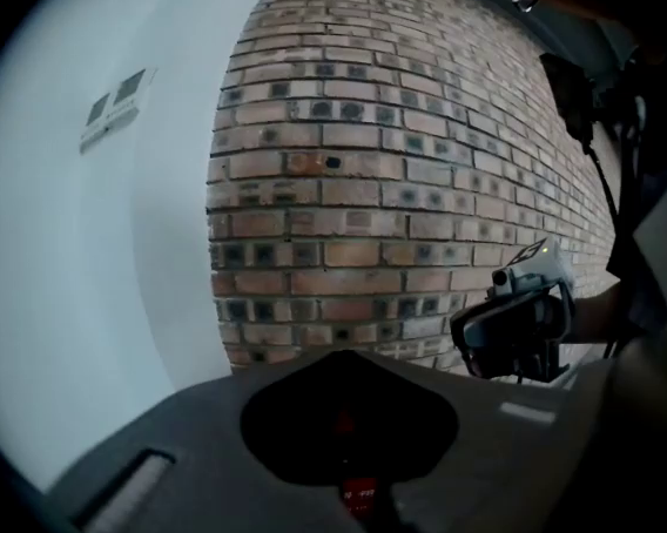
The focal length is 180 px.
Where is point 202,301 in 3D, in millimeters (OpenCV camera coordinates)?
(-280, 73, 331)

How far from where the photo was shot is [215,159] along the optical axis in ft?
1.004

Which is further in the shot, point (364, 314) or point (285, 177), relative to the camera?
point (364, 314)

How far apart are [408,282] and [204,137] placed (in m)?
0.544

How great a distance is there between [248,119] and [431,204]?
43.6cm

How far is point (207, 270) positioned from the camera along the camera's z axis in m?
0.340

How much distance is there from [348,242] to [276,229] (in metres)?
0.144

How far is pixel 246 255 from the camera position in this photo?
1.129ft

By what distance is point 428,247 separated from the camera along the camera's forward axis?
0.357 meters

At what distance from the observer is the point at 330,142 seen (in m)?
0.313

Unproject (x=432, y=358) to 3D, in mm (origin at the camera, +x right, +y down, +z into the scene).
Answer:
(266, 251, 408)

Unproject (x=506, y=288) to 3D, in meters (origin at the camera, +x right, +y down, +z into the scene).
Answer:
(0.205, 0.026, 0.157)

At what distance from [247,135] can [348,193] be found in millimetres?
247

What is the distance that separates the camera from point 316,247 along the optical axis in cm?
34.7

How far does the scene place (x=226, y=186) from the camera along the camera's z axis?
1.044 ft

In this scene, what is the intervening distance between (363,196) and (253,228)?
228 mm

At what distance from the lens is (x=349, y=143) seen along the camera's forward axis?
1.033 feet

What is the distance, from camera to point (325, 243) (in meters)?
0.347

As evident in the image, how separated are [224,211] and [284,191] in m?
0.132
